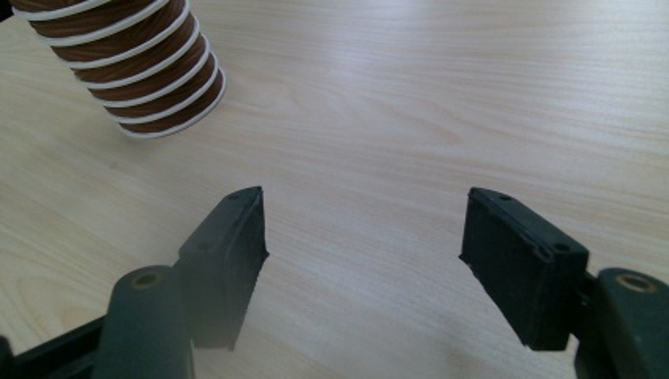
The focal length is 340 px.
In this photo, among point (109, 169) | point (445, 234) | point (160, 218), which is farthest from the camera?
point (109, 169)

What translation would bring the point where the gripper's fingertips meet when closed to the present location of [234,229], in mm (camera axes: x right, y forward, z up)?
(-31, -35, -3)

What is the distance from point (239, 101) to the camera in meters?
0.25

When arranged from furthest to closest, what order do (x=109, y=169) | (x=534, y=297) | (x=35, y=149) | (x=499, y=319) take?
(x=35, y=149), (x=109, y=169), (x=499, y=319), (x=534, y=297)

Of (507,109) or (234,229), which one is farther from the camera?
(507,109)

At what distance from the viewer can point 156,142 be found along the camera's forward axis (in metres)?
0.24

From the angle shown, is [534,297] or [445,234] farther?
[445,234]

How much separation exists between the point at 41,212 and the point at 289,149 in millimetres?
162

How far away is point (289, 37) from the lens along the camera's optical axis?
0.948 ft

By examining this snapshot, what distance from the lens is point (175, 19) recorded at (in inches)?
8.04

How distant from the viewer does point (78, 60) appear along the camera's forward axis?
0.635ft

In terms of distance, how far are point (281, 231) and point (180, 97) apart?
0.12 meters

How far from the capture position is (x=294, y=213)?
18.0 centimetres

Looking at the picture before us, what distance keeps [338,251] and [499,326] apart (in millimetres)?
73

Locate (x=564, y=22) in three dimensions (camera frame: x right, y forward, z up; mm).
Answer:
(161, 238, 116)

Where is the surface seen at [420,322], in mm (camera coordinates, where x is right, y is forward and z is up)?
(35, 137, -54)

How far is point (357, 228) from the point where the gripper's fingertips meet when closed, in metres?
0.06

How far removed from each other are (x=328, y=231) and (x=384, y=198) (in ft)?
0.11

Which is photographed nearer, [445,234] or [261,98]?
[445,234]

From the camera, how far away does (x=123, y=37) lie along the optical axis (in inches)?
7.38

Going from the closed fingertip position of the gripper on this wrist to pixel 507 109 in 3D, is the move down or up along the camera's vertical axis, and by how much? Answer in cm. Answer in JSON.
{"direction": "up", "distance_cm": 5.2}

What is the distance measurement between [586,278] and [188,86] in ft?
0.76

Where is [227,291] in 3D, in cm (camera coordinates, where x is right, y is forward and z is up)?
(-2.2, 7.1, -2.1)

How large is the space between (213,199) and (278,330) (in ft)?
0.28

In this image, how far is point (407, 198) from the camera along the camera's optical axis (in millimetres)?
173

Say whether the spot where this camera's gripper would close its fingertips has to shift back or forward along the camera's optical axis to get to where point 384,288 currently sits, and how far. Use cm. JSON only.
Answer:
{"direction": "forward", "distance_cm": 3.6}

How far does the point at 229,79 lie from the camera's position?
0.27m
